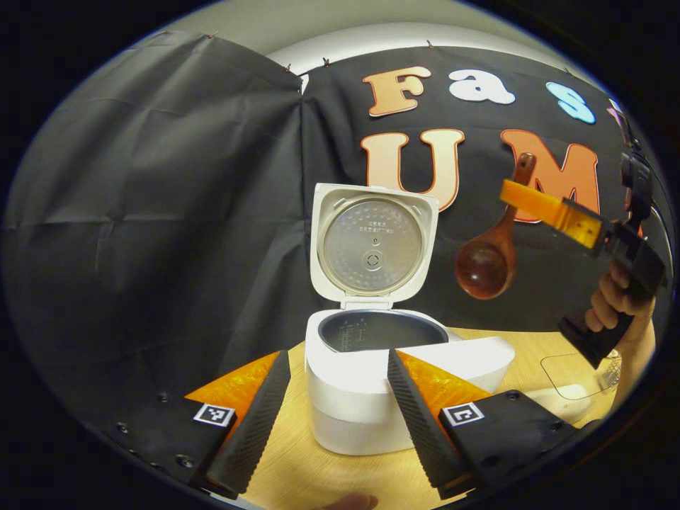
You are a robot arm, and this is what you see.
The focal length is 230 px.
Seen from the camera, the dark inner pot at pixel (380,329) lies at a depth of 42.4 cm.
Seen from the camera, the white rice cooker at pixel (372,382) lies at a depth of 14.3 cm.
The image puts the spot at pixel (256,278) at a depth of 68.9 cm.
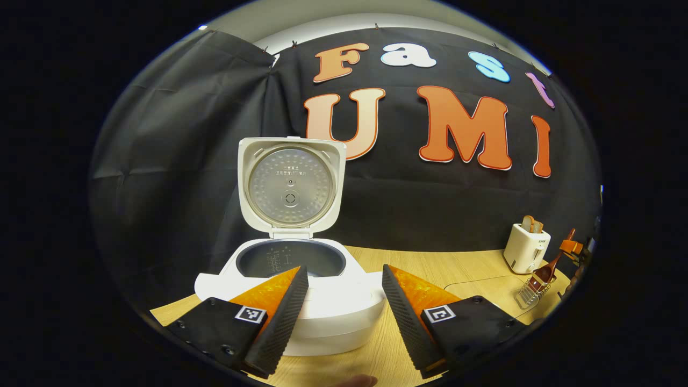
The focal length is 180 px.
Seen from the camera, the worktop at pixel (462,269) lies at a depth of 45.0 cm.
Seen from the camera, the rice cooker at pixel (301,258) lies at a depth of 38.5 cm.
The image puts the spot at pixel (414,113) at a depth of 47.3 cm.
